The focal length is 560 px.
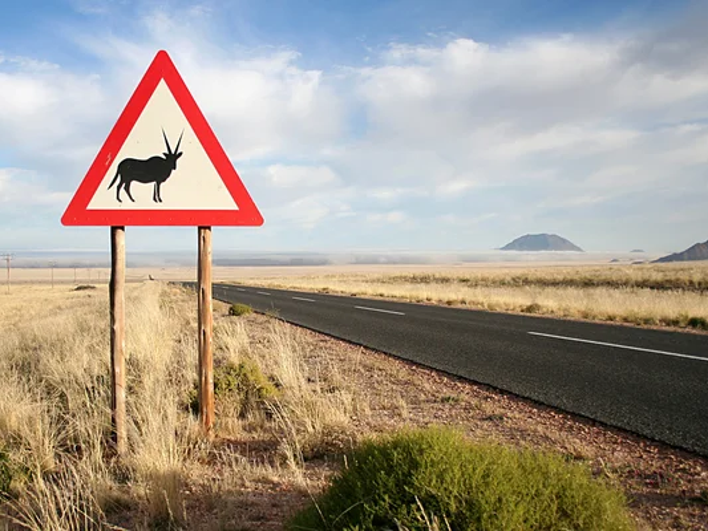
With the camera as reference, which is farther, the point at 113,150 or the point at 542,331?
the point at 542,331

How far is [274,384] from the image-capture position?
6816mm

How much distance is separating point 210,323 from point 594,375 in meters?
5.40

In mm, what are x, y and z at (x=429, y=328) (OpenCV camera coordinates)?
(1768, 1475, 13033)

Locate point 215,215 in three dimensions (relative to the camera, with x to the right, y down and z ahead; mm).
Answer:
(-1012, -364, 4090)

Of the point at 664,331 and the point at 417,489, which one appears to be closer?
the point at 417,489

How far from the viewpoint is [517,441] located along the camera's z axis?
14.8 ft

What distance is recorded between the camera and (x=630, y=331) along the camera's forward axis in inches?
489

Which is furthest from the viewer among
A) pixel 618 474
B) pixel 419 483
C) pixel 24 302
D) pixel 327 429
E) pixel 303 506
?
pixel 24 302

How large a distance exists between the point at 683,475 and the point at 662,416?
1.78m

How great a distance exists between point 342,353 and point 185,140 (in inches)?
236

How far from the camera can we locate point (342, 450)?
4.22 metres

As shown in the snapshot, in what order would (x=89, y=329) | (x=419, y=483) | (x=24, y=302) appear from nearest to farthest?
(x=419, y=483), (x=89, y=329), (x=24, y=302)

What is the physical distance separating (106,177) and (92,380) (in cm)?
360

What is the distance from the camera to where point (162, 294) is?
29.3 metres

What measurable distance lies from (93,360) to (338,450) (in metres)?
4.74

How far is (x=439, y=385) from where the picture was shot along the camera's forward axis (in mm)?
6988

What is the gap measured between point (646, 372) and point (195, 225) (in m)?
6.42

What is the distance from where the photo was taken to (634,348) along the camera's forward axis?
965cm

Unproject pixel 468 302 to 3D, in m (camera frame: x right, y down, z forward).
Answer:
(4.50, 1.44, 22.00)

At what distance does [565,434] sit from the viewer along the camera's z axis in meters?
4.79

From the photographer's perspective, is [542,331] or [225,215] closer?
[225,215]

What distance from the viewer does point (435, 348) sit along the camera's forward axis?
10042mm
